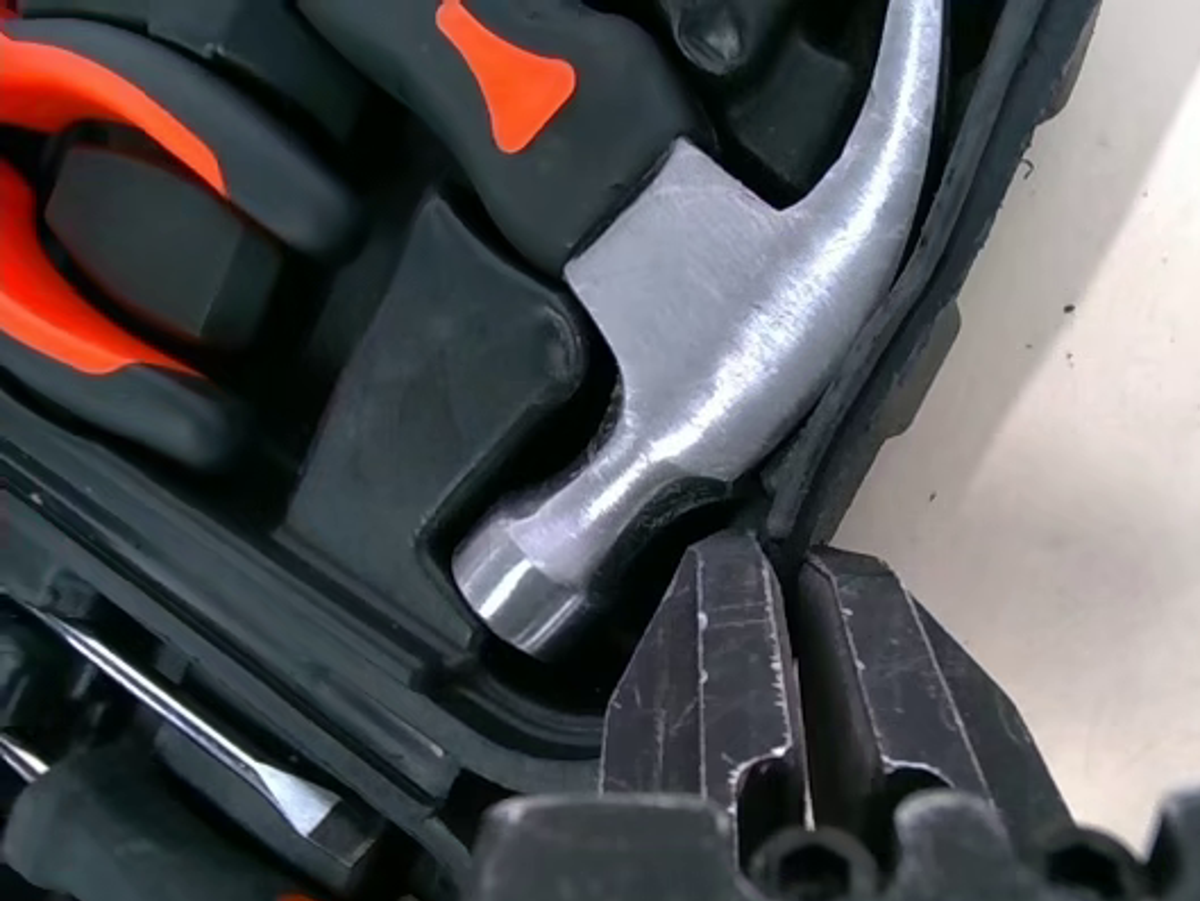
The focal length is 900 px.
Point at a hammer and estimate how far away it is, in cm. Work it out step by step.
Position in the image: (729, 300)
Edge pixels: (464, 591), (941, 52)
Apparent size = sqrt((941 - 464)^2 + (591 - 52)^2) = 720 px
True size ≈ 8.5 cm
Depth = focal length * true size / apparent size = 900 * 8.5 / 720 = 10.6 cm
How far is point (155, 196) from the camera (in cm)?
12.2
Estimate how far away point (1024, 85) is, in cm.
9.8
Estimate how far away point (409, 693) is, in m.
0.115
